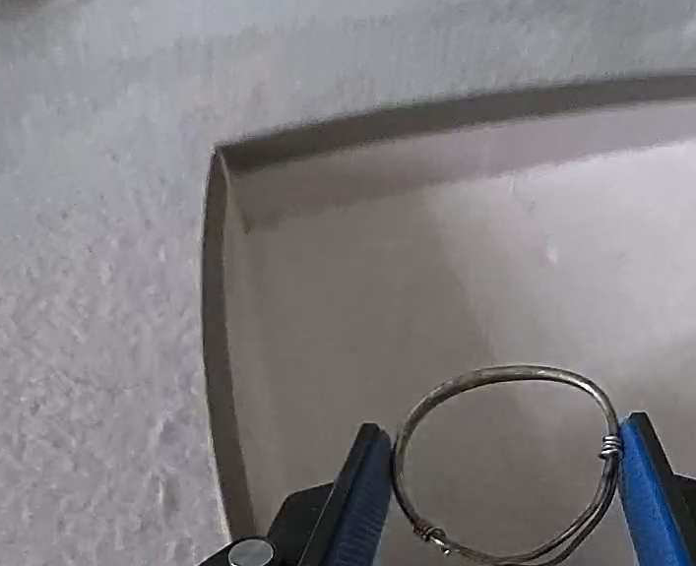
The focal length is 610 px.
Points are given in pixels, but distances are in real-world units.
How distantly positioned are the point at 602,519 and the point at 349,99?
0.704 ft

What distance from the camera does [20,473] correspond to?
0.528ft

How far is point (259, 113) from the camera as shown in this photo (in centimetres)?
27.7

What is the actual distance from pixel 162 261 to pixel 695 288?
0.19 metres

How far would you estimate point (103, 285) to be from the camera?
0.687 feet

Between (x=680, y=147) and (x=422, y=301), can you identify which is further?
(x=680, y=147)

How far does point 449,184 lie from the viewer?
223mm

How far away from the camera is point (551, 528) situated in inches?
5.32

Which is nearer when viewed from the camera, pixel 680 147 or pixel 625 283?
pixel 625 283

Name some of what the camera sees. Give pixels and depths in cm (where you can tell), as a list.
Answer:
- thin silver wire bangle (503,470)
- shallow white tray (272,228): 21.7 cm
- grey bed cover (16,278): 21.6 cm

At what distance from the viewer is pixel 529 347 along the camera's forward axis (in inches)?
6.80

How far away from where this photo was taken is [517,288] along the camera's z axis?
0.617ft

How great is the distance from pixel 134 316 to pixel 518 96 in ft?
0.51

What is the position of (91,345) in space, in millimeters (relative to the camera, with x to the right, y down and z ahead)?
(-88, 20, 192)

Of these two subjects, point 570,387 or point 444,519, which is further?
point 570,387

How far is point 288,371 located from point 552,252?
96 millimetres

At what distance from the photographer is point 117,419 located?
0.565 ft

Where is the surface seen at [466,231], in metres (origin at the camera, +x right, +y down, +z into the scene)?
(0.041, -0.018, 0.207)
